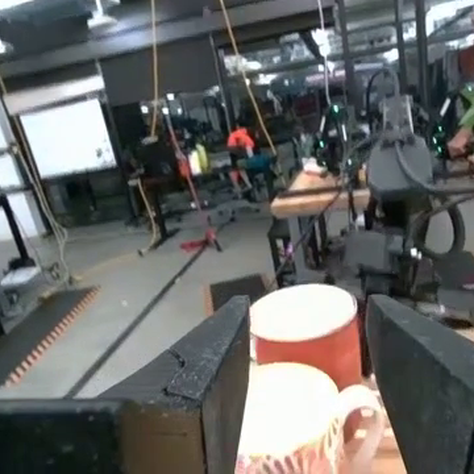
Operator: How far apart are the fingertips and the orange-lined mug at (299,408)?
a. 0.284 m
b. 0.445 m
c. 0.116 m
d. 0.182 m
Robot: d.
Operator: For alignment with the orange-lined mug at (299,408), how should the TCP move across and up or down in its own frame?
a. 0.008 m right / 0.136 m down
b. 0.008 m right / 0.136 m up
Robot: a.
